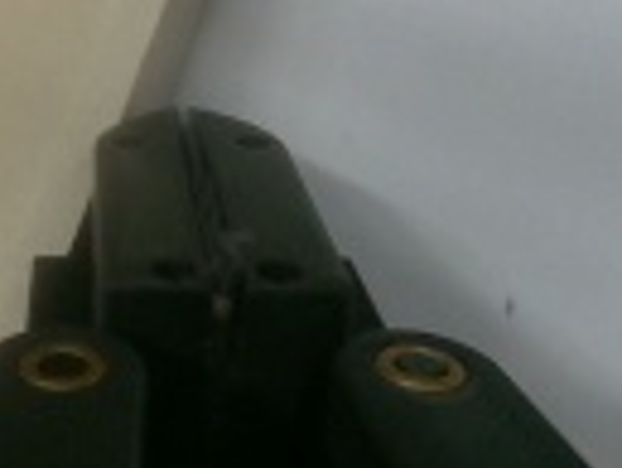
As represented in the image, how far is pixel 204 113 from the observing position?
0.102 metres

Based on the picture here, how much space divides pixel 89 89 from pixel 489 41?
0.167ft

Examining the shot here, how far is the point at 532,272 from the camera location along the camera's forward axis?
0.398 ft

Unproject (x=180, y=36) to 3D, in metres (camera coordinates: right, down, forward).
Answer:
(-0.014, -0.021, 0.112)

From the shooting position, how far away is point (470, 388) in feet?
0.244

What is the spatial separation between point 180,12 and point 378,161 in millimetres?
29

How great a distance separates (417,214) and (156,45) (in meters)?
0.036

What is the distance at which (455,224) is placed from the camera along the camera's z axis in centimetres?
12.3

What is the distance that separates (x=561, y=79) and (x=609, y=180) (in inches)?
0.53

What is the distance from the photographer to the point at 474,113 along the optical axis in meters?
0.128

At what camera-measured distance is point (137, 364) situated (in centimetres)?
7.1

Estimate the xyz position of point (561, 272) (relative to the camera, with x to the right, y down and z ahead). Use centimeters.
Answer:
(2.6, 0.4, 12.1)

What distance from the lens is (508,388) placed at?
0.245 feet

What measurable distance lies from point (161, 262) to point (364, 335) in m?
0.015

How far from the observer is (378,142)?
126 millimetres

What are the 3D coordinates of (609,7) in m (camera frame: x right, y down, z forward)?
(0.034, -0.027, 0.134)

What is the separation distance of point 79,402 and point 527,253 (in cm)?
6.7

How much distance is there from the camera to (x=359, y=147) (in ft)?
0.412
